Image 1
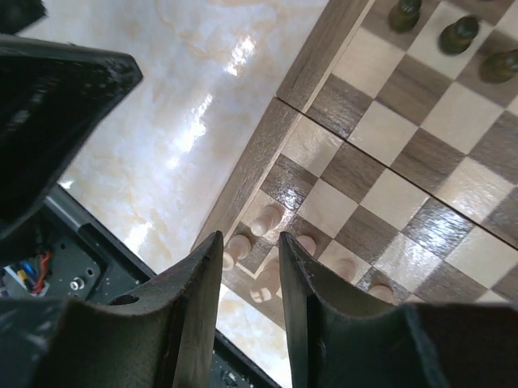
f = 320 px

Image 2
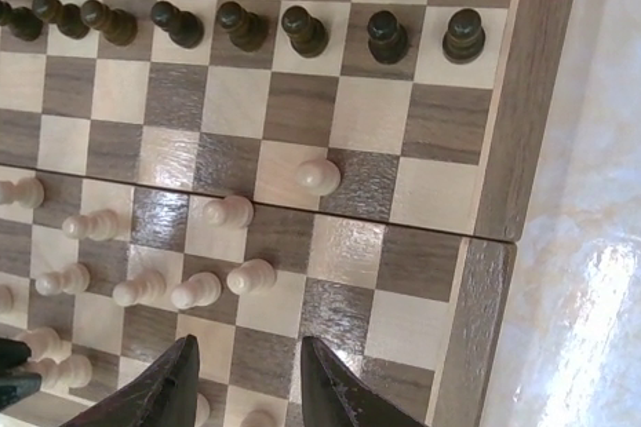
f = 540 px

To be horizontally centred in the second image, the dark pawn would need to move right.
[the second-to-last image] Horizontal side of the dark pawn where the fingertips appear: left
